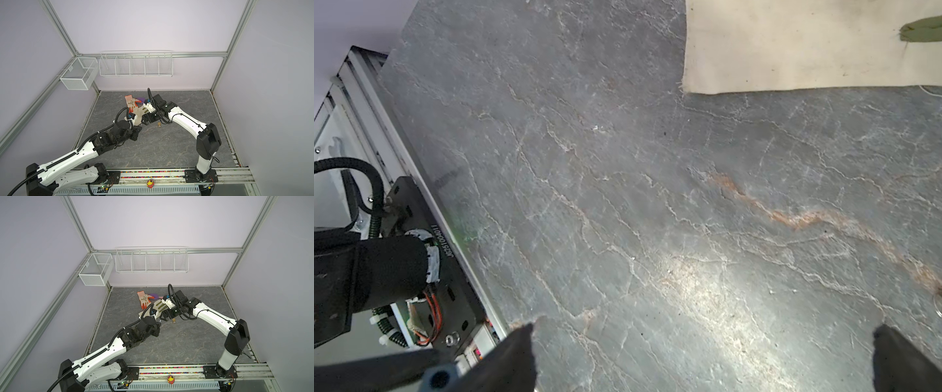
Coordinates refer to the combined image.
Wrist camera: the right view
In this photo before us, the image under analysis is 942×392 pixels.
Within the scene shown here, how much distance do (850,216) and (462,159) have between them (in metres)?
0.393

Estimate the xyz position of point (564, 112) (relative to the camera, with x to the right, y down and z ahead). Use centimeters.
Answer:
(-5.7, -7.6, 36.1)

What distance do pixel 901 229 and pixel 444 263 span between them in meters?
0.425

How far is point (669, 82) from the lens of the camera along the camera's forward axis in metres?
0.295

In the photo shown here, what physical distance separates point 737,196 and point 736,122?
5.2 centimetres

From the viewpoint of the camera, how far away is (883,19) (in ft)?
0.642

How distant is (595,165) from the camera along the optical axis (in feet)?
1.121

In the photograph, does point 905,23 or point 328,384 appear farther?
point 905,23

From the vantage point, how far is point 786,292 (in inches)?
9.77

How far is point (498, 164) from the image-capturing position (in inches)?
16.30

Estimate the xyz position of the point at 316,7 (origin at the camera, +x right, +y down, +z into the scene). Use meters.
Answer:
(-0.361, -0.213, 0.494)

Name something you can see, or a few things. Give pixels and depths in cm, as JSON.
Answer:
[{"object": "bench", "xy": [683, 221], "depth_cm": 29.2}]

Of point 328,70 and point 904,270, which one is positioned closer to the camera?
point 904,270

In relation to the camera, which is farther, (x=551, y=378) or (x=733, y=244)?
(x=551, y=378)

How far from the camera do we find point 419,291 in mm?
440

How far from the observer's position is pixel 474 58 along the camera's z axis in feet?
1.432

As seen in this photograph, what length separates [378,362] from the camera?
125 millimetres

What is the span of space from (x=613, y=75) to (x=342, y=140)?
43.8 centimetres
